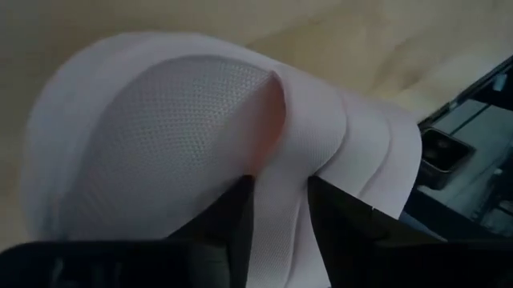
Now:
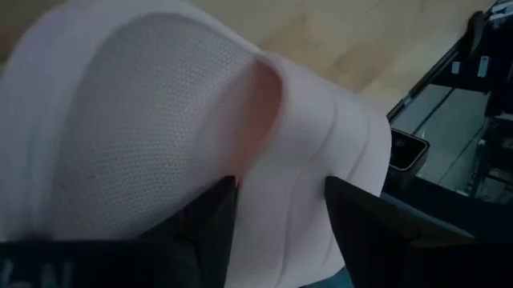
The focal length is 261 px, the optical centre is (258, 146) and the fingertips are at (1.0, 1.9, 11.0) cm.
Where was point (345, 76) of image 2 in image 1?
[394, 71]
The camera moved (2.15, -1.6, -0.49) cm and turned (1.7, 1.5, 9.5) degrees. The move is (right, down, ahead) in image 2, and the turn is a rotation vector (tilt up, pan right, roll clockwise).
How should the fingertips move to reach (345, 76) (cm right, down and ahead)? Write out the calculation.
In image 1: (394, 71)
Lens distortion: small
Without the rotation = (394, 71) rotated by (-1.7, -1.5, -9.5) degrees = (371, 60)
Disparity in x = 371 - 345 = 26 px
Pixels from centre = 371 - 258 = 113 px
Depth = (focal length * move right - pixels from centre * move ahead) / disparity = (261 * 2.15 - 113 * (-0.49)) / 26 = (561.15 - (-55.37)) / 26 = 616.52 / 26 = 23.7 cm
Right of the camera = (x - centre x) * depth / focal length = (345 - 258) * 23.7 / 261 = 7.9 cm
Down from the camera = (y - centre y) * depth / focal length = (76 - 146) * 23.7 / 261 = -6.4 cm
Offset = (right, down, depth) - fingertips = (7.9, -6.4, 23.7) - (1.0, 1.9, 11.0) = (6.9, -8.3, 12.7) cm
Would the fingertips close on that exact spot? no
